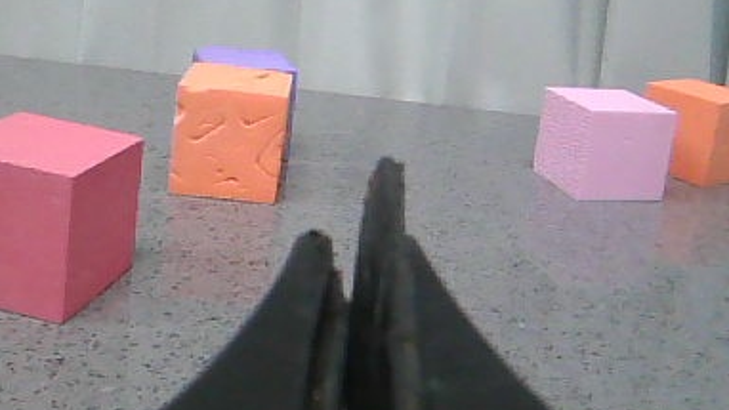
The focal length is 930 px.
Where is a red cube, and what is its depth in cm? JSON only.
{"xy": [35, 195], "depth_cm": 35.5}
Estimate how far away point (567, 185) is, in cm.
59.9
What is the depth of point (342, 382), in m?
0.107
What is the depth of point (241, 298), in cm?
40.2
